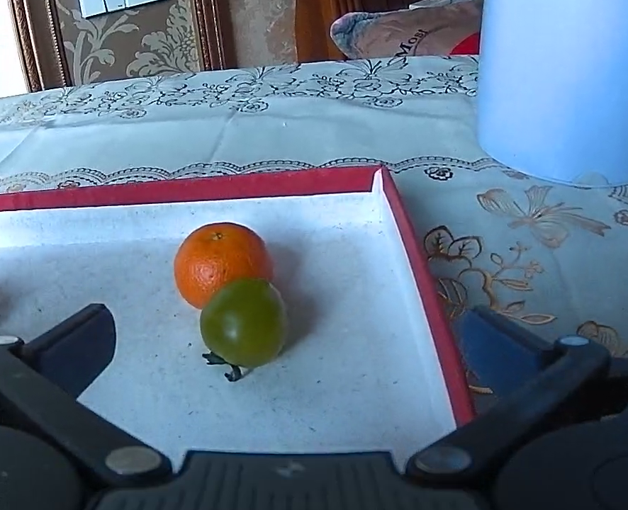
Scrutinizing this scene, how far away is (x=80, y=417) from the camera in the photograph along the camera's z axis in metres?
0.067

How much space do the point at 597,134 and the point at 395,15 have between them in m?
0.887

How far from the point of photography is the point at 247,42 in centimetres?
112.6

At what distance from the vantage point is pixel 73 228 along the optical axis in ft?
0.936

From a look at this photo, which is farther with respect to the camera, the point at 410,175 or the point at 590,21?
the point at 410,175

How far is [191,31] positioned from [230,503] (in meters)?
1.069

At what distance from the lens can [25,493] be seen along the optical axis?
0.161 ft

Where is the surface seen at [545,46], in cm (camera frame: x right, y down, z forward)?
(14.7, -12.5, 28.9)

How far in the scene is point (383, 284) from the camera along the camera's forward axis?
0.247m

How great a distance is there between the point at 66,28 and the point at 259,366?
0.864 meters

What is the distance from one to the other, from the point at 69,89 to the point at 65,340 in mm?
579

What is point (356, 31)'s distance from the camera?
1.068 m

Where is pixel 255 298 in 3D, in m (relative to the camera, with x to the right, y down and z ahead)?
(-0.022, 0.017, 0.199)

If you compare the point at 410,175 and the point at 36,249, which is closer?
the point at 36,249

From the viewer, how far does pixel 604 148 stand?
301 millimetres

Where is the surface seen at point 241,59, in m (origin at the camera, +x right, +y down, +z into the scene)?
(-0.164, -0.443, 1.134)

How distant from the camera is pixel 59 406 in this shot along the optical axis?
68 mm

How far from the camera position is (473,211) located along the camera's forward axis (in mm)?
296

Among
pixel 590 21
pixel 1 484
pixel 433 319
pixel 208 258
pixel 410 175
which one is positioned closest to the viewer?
pixel 1 484

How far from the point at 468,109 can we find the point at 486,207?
165mm

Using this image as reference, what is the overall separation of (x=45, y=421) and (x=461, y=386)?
0.126m

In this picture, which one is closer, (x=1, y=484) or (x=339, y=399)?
(x=1, y=484)

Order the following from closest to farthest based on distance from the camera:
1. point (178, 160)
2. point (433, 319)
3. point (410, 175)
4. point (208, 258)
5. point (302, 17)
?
point (433, 319)
point (208, 258)
point (410, 175)
point (178, 160)
point (302, 17)
